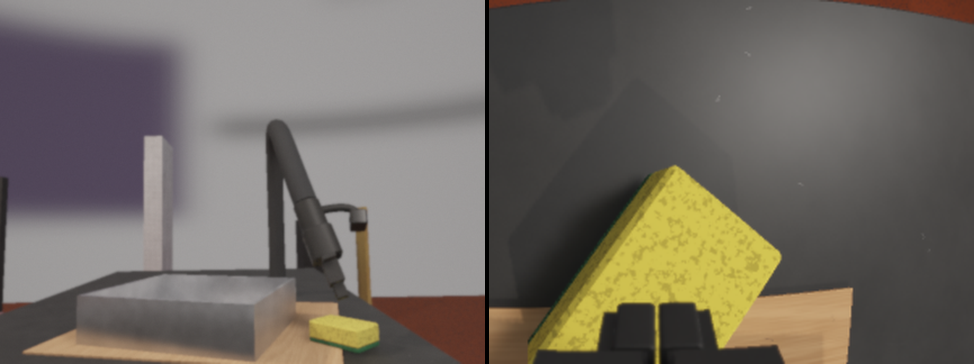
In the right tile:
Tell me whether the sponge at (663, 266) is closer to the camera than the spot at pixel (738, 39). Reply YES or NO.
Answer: YES
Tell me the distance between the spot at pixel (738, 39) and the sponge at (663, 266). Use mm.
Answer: approx 116 mm
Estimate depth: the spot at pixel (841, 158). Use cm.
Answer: Around 22.0 cm.
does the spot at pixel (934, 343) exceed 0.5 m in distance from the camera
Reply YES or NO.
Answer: NO
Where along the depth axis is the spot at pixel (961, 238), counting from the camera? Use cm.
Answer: 26.8 cm.
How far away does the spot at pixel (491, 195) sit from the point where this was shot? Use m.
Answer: About 0.144 m.
